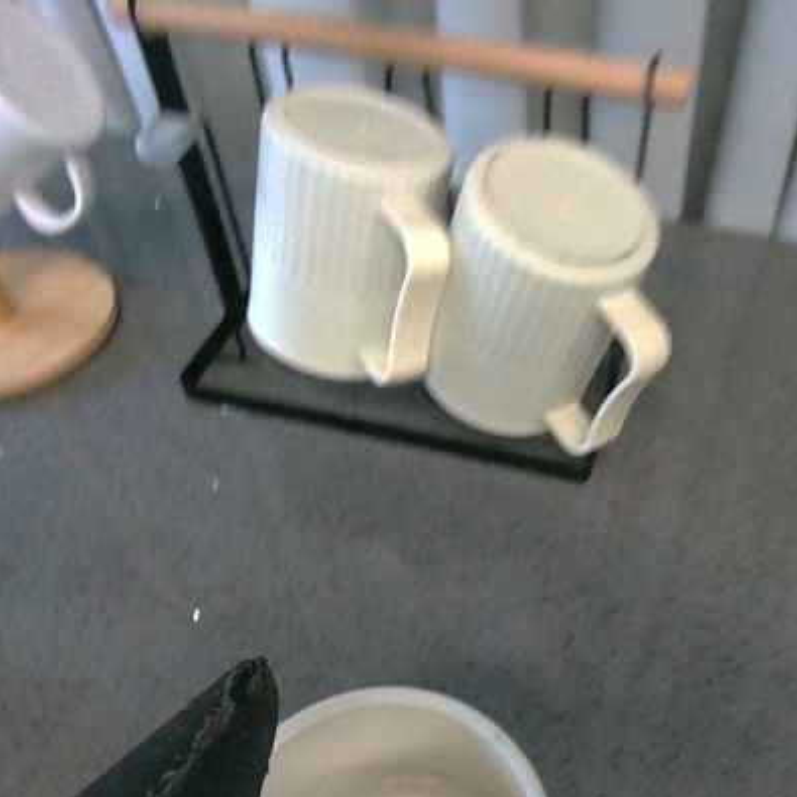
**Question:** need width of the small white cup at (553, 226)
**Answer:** 3.0 inches

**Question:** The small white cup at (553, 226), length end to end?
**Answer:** 4.6 inches

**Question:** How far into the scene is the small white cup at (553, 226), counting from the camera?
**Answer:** 11.3 inches

